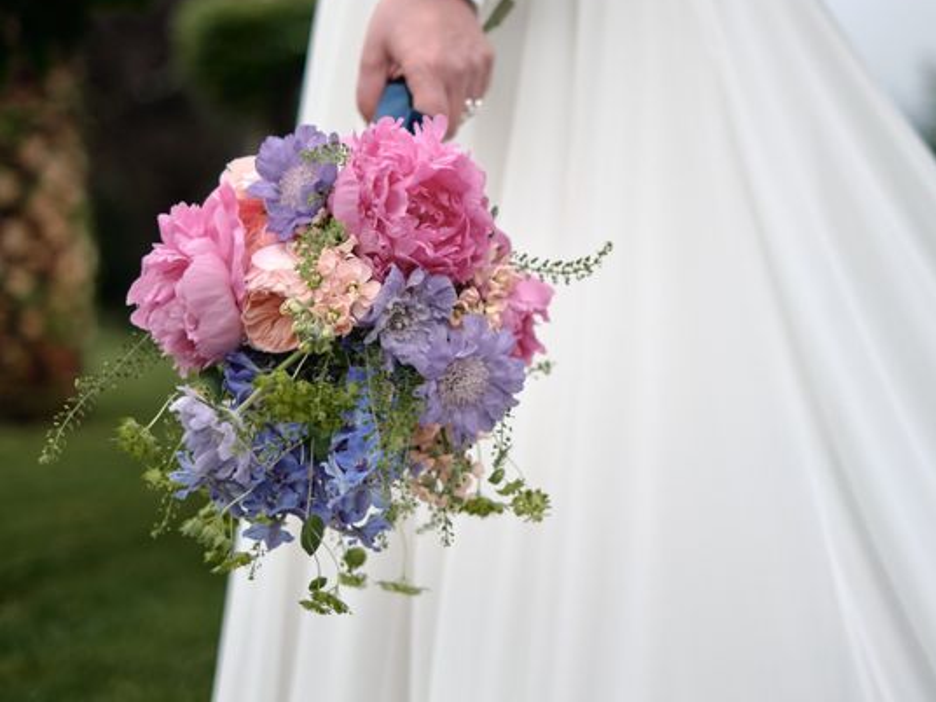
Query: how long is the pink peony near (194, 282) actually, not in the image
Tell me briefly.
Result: I make the pink peony near (194, 282) about 4.3 inches.
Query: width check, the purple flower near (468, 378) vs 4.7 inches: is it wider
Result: No
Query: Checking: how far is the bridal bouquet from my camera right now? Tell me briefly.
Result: I'd say 38.0 inches.
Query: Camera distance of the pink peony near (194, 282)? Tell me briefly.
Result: Around 37.0 inches.
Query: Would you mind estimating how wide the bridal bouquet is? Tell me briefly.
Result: Approximately 10.3 inches.
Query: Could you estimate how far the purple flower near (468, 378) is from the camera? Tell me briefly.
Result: It's about 37.6 inches away.
